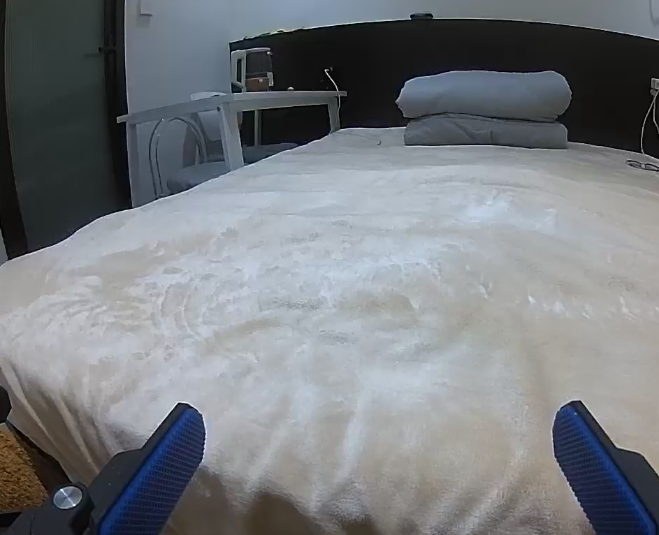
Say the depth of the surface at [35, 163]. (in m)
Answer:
1.32 metres
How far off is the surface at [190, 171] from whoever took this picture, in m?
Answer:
1.81 metres
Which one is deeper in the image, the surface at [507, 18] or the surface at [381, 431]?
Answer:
the surface at [507, 18]
